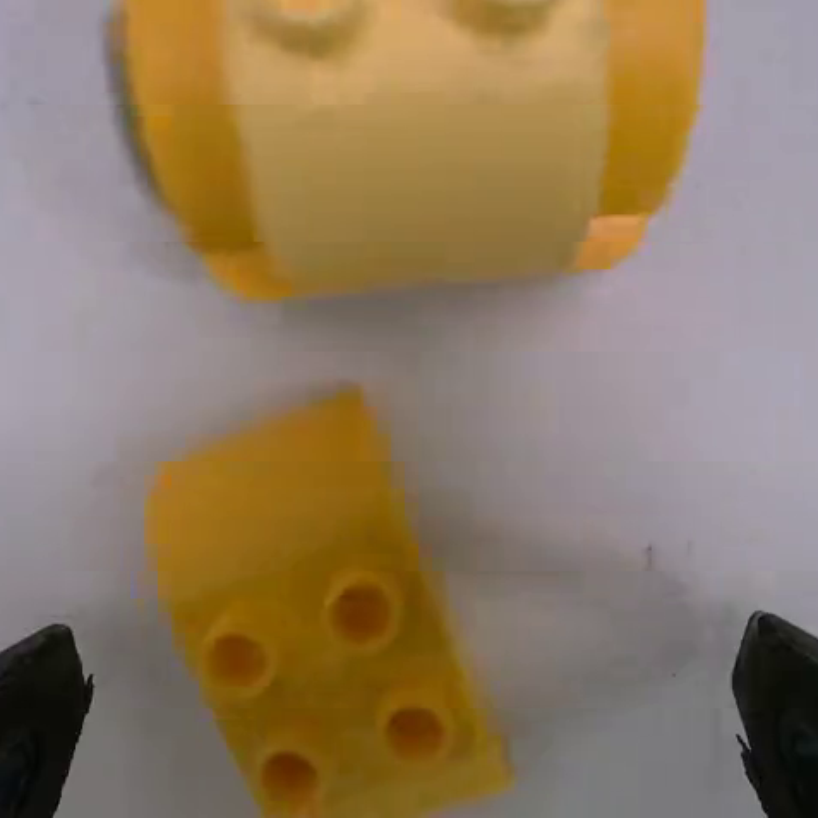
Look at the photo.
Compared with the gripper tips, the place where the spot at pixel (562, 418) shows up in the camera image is higher.
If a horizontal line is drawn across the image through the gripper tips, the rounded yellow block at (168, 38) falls above it.
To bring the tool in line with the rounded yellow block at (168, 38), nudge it left.
